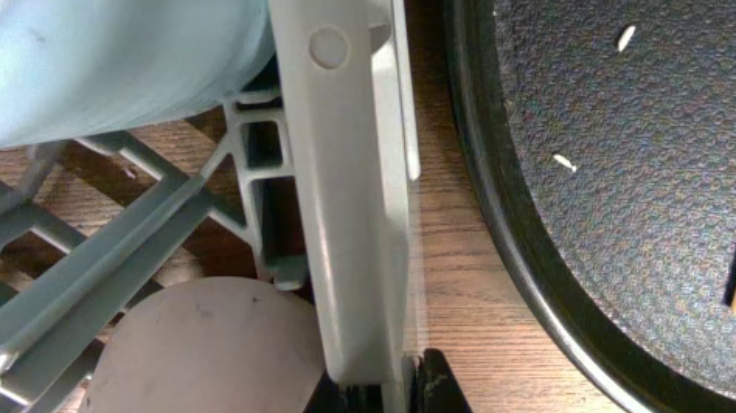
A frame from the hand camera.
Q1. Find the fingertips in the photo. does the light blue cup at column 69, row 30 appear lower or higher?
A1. higher

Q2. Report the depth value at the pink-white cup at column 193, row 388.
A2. about 0.123 meters

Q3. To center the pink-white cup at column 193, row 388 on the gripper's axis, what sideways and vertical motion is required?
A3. left by 0.049 meters; down by 0.023 meters

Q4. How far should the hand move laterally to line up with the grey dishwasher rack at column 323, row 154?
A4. left by 0.007 meters

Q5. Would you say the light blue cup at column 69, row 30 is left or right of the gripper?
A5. left

